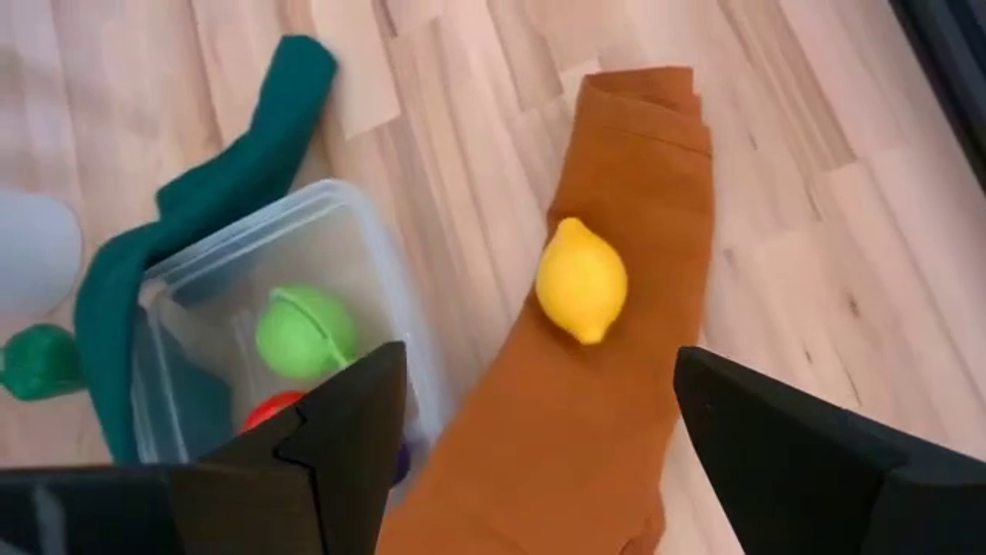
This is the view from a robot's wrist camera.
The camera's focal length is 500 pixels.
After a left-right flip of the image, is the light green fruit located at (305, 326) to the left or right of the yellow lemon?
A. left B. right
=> B
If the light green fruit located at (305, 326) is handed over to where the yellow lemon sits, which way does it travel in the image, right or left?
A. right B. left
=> A
